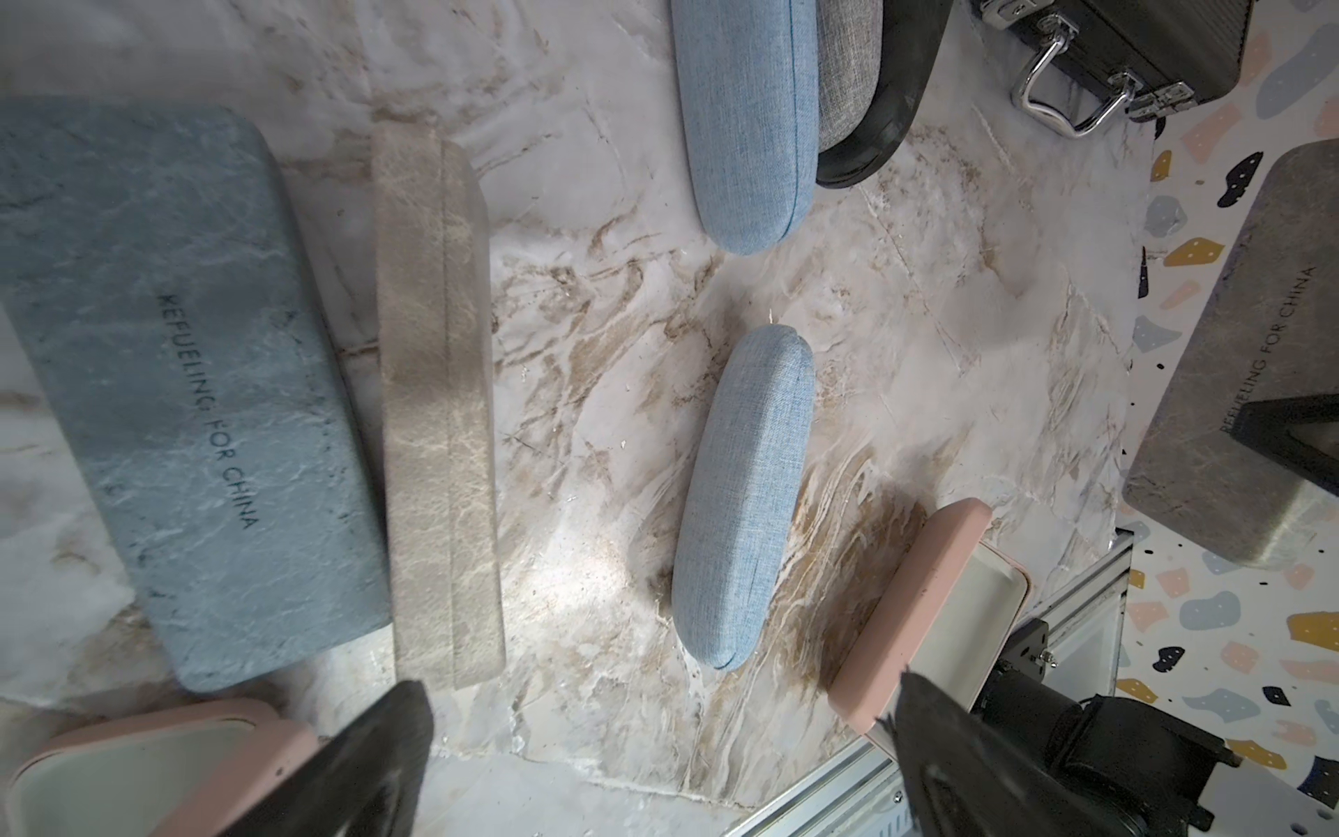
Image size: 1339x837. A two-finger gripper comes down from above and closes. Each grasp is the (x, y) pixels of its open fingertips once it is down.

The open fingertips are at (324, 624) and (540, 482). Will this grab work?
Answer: Yes

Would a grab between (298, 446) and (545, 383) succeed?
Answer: Yes

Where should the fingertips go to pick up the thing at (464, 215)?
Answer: [[347, 425], [513, 416]]

